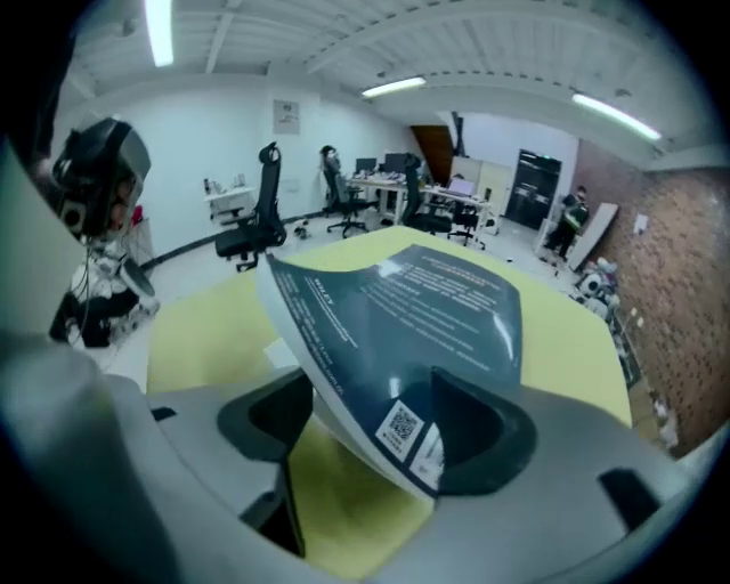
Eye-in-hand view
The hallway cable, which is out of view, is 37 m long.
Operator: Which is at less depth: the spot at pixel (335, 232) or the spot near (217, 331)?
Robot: In this photo, of the spot at pixel (335, 232) and the spot near (217, 331), the one closer to the camera is the spot near (217, 331).
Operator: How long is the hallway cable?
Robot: The hallway cable is 37 m long.
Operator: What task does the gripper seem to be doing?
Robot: Handling a book
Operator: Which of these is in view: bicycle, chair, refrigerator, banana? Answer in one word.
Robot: Chair
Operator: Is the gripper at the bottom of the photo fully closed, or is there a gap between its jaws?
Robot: Open, with a gap
